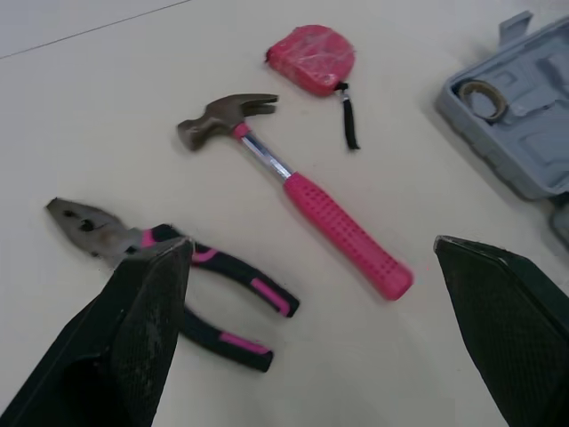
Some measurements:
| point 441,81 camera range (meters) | 0.30 |
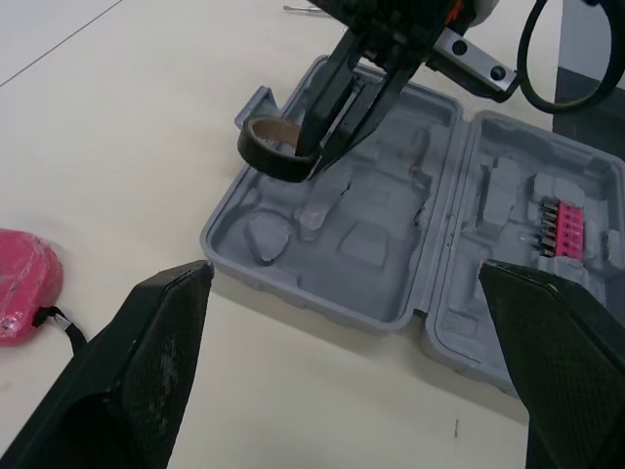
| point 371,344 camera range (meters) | 0.21 |
